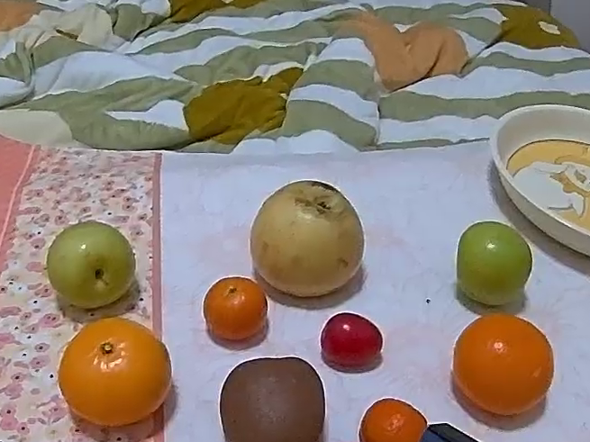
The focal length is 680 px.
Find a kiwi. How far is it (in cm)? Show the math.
Position in the image: (272, 401)
Edge pixels: (220, 422), (323, 418)
Span in the image = √((323 − 220)² + (422 − 418)²) = 103 px
Real span ≈ 5.0 cm
Depth = focal length × real span / span in the image = 680 × 5.0 / 103 = 33.0 cm
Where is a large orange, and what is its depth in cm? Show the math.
Position in the image: (112, 374)
Edge pixels: (65, 348), (165, 398)
Span in the image = √((165 − 65)² + (398 − 348)²) = 112 px
Real span ≈ 5.7 cm
Depth = focal length × real span / span in the image = 680 × 5.7 / 112 = 34.6 cm
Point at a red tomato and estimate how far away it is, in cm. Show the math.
Position in the image: (352, 341)
Edge pixels: (321, 341), (382, 341)
Span in the image = 382 − 321 = 61 px
Real span ≈ 3.5 cm
Depth = focal length × real span / span in the image = 680 × 3.5 / 61 = 39.0 cm
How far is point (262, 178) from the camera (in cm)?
51.1
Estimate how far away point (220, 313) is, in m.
0.382
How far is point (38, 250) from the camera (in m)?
0.459
